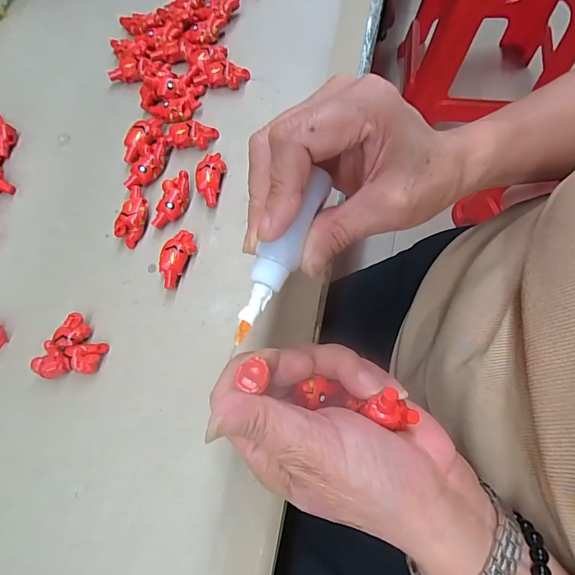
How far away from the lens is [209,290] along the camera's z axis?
259mm

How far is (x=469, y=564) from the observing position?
165 mm

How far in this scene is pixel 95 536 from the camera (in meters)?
0.213

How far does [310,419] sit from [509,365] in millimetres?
135

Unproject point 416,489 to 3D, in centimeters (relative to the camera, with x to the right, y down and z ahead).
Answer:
(5.4, 8.5, 16.2)

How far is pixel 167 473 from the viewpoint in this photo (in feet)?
0.736

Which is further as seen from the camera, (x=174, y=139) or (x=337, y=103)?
(x=174, y=139)

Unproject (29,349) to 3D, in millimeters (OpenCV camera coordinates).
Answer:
(-166, 40, 250)

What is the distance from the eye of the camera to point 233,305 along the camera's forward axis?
25.5cm

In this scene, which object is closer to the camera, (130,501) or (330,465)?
(330,465)

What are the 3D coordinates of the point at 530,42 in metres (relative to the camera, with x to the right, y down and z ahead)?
(0.722, -0.727, 1.149)

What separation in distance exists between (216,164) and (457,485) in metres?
0.238

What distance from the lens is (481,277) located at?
0.283 m

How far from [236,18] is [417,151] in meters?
0.250

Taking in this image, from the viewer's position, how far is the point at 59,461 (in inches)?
8.92

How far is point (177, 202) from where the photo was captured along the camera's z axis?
266 mm

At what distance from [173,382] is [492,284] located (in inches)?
8.84

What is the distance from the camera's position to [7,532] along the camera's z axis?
0.702 feet

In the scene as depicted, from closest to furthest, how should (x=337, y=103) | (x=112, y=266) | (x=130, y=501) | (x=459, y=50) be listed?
1. (x=337, y=103)
2. (x=130, y=501)
3. (x=112, y=266)
4. (x=459, y=50)

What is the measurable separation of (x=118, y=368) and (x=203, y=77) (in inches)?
8.87

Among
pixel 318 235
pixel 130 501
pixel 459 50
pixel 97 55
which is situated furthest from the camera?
pixel 459 50

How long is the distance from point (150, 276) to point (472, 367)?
221mm

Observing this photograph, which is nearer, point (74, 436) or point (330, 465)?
point (330, 465)
